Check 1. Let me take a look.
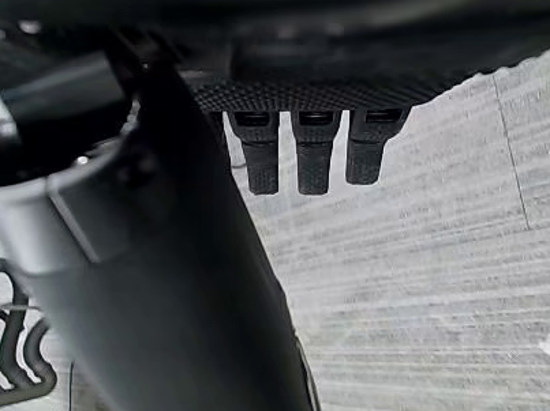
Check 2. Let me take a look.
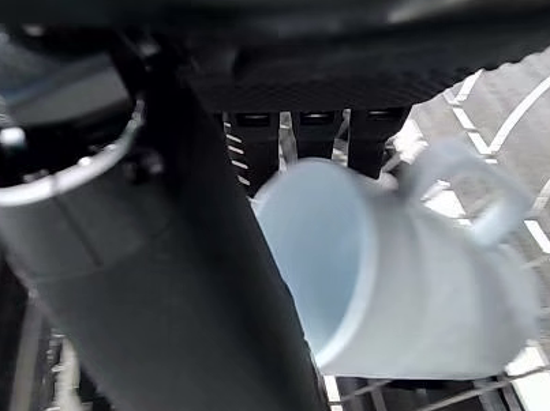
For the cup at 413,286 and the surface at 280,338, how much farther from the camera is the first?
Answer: 5.0 cm.
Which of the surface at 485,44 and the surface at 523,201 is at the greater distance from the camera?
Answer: The surface at 523,201.
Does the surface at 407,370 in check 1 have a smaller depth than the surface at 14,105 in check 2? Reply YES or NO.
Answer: NO.
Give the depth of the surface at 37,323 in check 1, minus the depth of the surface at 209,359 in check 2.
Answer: 103.1 cm.
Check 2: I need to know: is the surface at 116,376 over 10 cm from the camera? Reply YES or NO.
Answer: NO.
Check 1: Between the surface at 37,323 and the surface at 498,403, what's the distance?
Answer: 108.4 cm.
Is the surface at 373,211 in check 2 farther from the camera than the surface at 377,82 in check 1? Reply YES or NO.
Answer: YES.
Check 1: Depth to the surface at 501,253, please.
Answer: 58.6 cm.
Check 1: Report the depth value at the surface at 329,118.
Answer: 12.9 cm.
